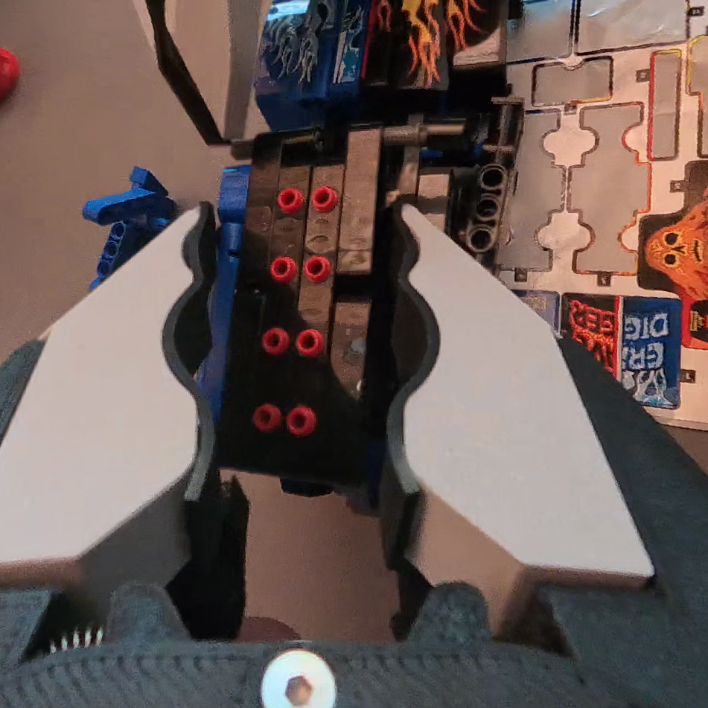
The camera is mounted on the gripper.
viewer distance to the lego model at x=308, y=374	12.5 cm
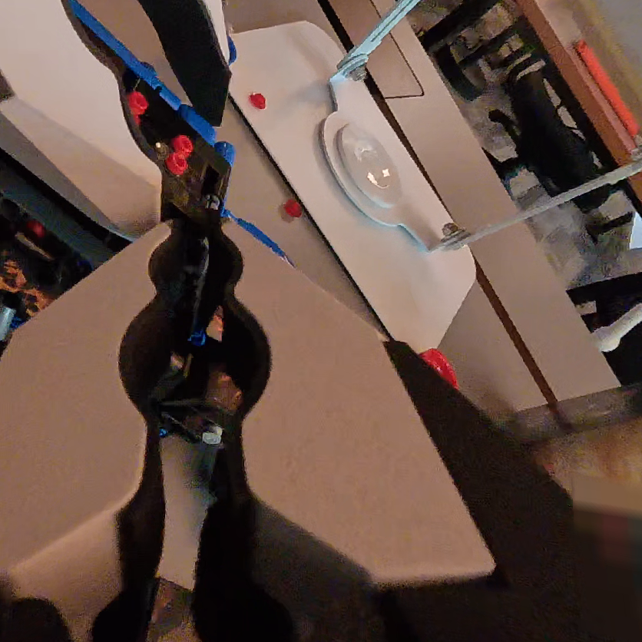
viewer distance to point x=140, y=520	7.0 cm
